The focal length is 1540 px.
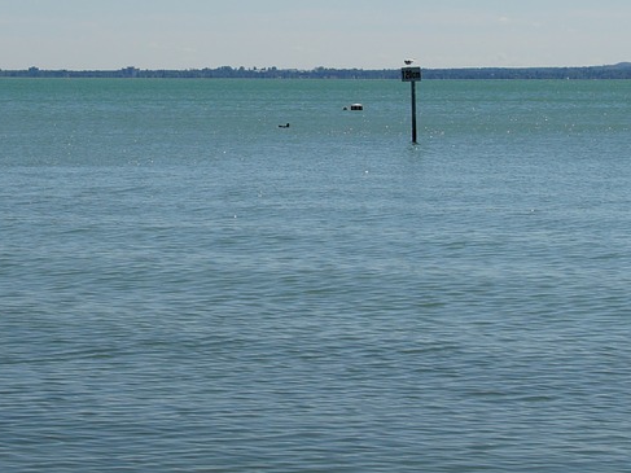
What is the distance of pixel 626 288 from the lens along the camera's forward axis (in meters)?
23.4

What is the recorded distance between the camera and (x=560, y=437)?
45.5 ft

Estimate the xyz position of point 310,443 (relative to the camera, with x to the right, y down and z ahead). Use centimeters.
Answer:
(-5, 180, 1352)

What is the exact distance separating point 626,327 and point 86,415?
8.16m

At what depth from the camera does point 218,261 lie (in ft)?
86.0

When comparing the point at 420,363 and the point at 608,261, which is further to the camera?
the point at 608,261

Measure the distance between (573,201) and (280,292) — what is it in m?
18.4

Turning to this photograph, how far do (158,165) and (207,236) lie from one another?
81.5 feet

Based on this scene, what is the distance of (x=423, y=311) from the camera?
21.1m

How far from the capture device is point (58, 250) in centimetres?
2742

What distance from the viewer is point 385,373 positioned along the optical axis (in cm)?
1681

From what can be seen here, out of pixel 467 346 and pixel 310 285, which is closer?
pixel 467 346

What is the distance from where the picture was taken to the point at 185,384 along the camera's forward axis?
52.6 feet

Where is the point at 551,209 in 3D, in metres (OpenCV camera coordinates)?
(5.57, -0.66, 37.29)

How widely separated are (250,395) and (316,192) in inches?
1089

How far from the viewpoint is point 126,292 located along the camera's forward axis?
22.4m

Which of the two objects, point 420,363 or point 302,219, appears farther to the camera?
point 302,219

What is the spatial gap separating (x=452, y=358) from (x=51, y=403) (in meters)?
4.96

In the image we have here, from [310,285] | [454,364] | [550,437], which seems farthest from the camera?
[310,285]

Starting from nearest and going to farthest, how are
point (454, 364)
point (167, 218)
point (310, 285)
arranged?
point (454, 364) → point (310, 285) → point (167, 218)

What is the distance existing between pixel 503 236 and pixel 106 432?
1820 cm

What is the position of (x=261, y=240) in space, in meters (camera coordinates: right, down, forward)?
(-1.05, 0.07, 29.66)

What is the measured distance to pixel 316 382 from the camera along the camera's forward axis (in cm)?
1630
